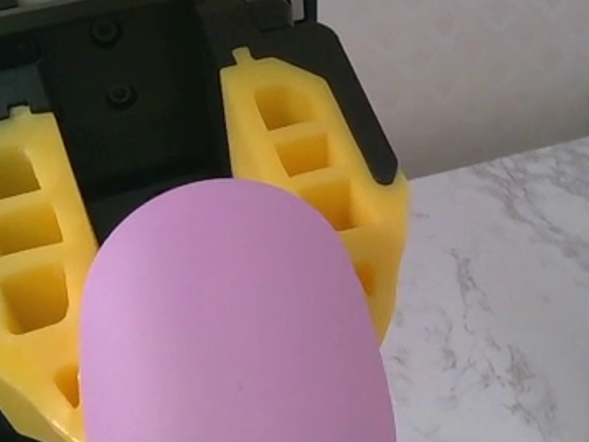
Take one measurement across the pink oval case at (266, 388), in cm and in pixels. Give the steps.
Physical size ≈ 3.9 cm
Edges: (87, 418), (381, 369)
Size in pixels = √((381 − 87)² + (418 − 369)²) = 298 px
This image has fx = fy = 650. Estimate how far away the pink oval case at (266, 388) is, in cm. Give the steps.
Depth = focal length × physical size ÷ size in pixels = 650 × 3.9 ÷ 298 = 8.5 cm
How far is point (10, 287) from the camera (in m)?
0.11
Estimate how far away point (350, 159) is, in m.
0.12
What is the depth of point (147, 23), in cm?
13.9
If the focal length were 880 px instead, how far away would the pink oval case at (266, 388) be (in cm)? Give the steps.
Depth = focal length × physical size ÷ size in pixels = 880 × 3.9 ÷ 298 = 11.5 cm
